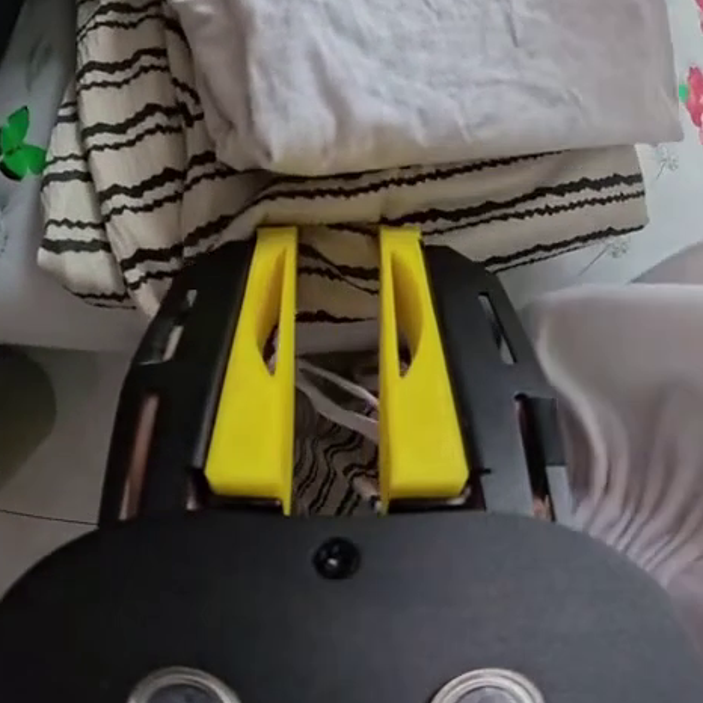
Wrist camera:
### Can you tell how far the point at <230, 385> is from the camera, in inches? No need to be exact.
3 inches, roughly.

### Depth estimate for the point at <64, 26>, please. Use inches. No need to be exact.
Maybe 5 inches.

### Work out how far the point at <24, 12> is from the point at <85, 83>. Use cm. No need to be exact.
I get 8 centimetres.

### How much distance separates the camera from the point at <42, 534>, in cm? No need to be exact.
Roughly 92 centimetres.

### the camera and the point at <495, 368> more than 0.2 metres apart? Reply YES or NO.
NO

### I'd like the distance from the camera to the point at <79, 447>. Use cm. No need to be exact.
That's 91 centimetres.

